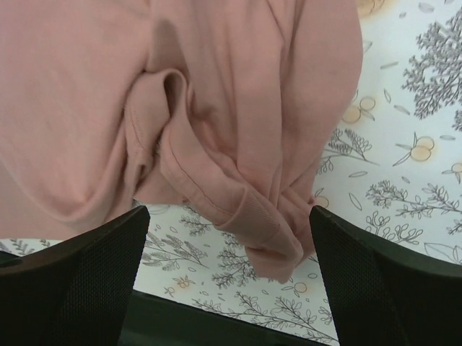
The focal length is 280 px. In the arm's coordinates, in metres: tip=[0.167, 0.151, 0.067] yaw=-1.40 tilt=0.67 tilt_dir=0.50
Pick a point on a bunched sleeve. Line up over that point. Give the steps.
Bunched sleeve: at (266, 223)
Going straight down, the gripper lands at: (230, 210)
Gap right in the image ≈ 0.021 m
Gap up in the image ≈ -0.005 m
Image right, in the arm's axes = (cos(yaw), sin(yaw)) = (cos(-1.40), sin(-1.40)) = (0.170, -0.985)
Image up, in the arm's axes = (-sin(yaw), cos(yaw)) = (0.985, 0.170)
Move = gap right × image right + gap up × image up = 0.021 × (0.170, -0.985) + (-0.005) × (0.985, 0.170) = (-0.001, -0.022) m
Goal = tip + move = (0.167, 0.151) + (-0.001, -0.022) = (0.166, 0.129) m
Length of the move = √((-0.001)² + (-0.022)²) = 0.022 m
Already lined up (within 0.02 m)? 0.022 ≥ 0.02, so no
